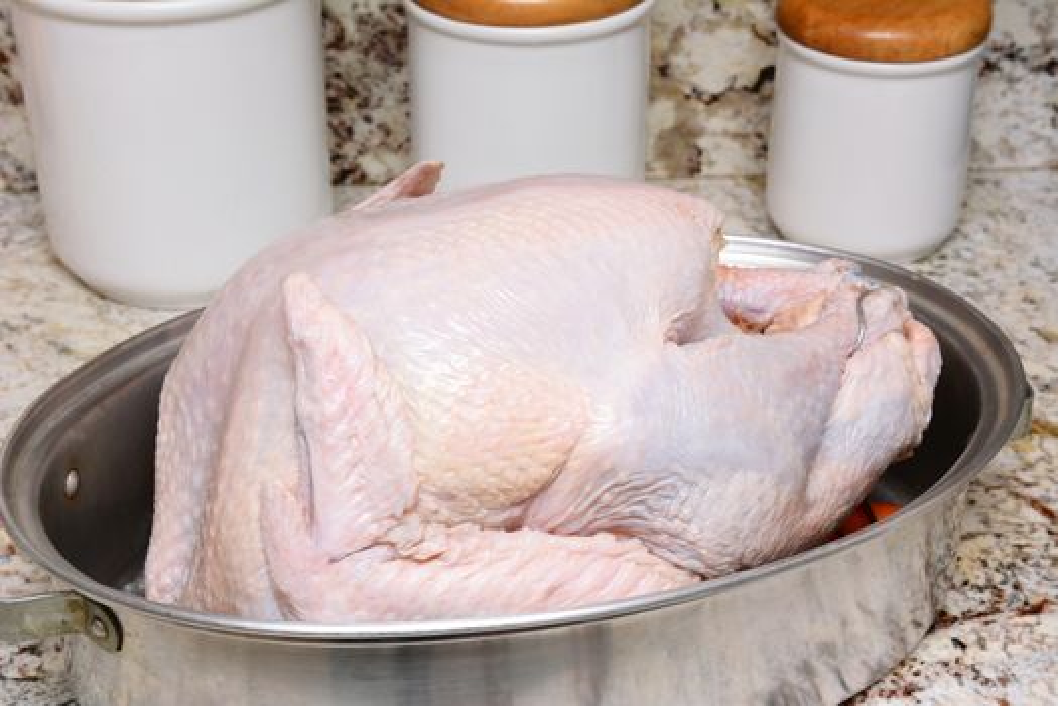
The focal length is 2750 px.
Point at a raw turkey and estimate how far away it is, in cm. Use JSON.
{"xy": [516, 406], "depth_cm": 119.2}
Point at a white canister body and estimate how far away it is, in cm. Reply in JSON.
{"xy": [869, 150], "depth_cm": 159.4}
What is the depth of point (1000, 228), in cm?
171.0
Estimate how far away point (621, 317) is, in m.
1.228
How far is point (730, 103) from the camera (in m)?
1.757
